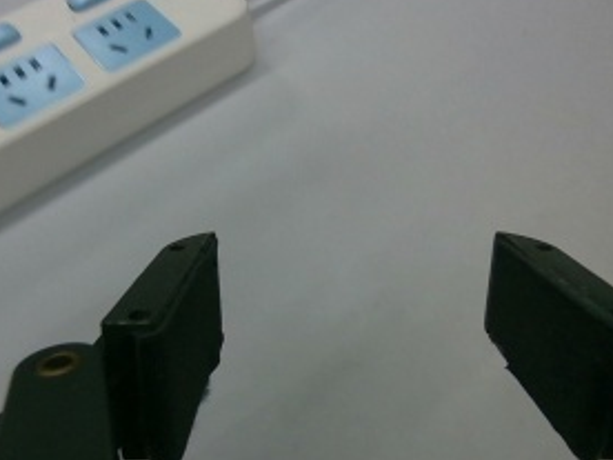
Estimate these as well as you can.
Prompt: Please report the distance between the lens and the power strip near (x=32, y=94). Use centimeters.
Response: The depth is 17.9 centimeters.

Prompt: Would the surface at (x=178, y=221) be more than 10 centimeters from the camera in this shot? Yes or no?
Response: Yes

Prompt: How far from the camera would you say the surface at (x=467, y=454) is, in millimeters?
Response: Depth: 138 millimeters.

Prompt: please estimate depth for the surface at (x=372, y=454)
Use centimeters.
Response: 13.9 centimeters, roughly.

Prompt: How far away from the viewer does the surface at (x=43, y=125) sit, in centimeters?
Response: It's about 17.4 centimeters away.

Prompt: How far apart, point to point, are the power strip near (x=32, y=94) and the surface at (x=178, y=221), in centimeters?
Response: Straight line: 7.1 centimeters.

